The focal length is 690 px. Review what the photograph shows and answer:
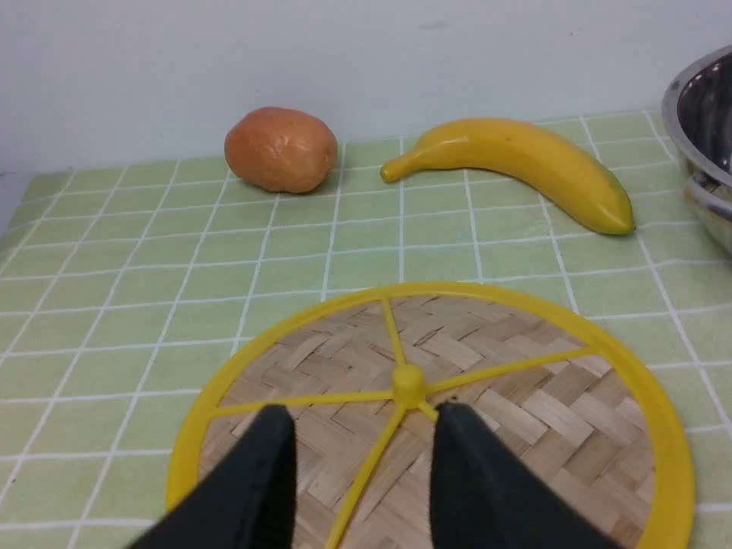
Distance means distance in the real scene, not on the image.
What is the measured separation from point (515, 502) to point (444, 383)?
0.225 metres

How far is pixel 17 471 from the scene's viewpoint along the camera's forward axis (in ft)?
1.010

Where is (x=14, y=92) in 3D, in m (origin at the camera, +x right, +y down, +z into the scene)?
(-0.269, -0.139, 0.524)

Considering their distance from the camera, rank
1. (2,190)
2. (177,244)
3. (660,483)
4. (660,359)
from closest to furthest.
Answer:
(660,483), (660,359), (177,244), (2,190)

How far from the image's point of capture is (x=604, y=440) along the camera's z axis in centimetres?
27.4

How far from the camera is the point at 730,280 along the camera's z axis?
0.364 meters

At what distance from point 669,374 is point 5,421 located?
316mm

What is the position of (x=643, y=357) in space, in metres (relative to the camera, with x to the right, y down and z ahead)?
(0.129, 0.039, 0.325)

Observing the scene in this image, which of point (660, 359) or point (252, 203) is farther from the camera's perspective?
point (252, 203)

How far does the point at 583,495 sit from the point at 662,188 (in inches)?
10.04

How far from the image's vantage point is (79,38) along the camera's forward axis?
0.499m

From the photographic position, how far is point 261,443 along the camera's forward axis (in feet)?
0.321

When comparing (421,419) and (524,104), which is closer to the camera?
(421,419)

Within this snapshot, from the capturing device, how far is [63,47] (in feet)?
1.651

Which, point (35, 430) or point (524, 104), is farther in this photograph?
point (524, 104)

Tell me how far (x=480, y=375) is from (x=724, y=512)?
105 mm

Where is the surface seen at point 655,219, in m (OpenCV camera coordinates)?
(0.172, -0.033, 0.416)

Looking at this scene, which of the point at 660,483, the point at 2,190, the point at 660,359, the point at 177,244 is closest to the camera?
the point at 660,483

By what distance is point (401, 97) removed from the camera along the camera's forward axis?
52.8 cm

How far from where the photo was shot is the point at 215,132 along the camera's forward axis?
54.5 centimetres

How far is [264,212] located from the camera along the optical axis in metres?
0.473

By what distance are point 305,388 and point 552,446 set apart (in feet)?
0.364

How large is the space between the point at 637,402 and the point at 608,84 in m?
0.312
